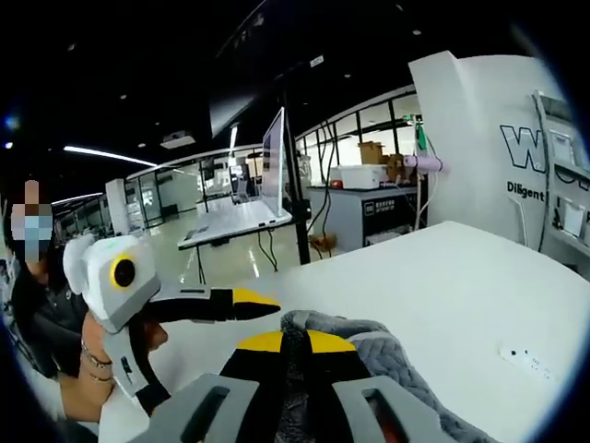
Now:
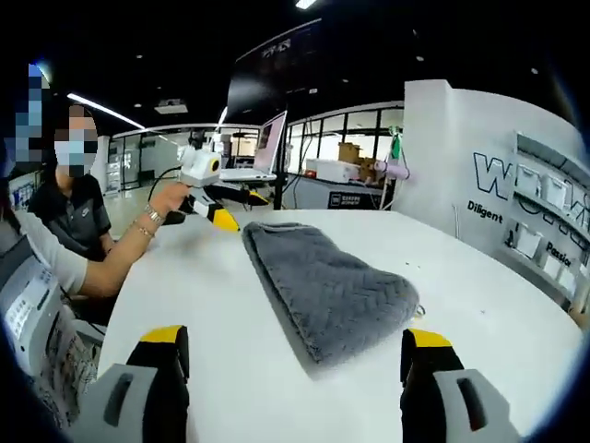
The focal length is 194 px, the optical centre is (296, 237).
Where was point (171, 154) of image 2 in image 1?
[191, 186]
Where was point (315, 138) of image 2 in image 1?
[332, 144]
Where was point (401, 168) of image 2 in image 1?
[432, 159]
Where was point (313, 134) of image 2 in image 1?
[328, 140]
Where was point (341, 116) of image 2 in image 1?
[352, 116]
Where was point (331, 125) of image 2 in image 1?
[344, 127]
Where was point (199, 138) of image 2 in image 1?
[210, 167]
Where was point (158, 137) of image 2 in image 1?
[173, 171]
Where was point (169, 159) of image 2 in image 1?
[189, 191]
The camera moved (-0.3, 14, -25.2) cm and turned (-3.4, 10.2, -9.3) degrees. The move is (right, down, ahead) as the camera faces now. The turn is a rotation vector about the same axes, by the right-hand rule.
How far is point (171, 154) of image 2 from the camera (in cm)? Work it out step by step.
Match in image 1: (191, 186)
Lens distortion: too large to triangulate
Depth by eye ~ 451.3 cm
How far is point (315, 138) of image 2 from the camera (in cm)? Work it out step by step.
Match in image 1: (332, 144)
Lens distortion: too large to triangulate
Depth by eye ~ 514.4 cm
